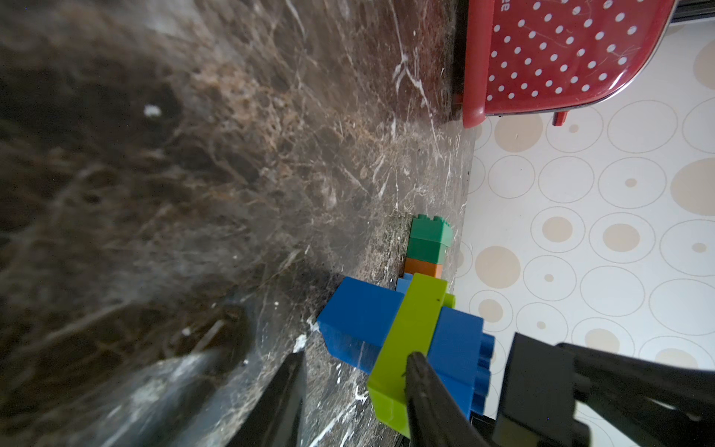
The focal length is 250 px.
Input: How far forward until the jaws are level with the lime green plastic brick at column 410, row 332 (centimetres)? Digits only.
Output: 2.0
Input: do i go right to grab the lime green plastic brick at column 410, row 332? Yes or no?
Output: yes
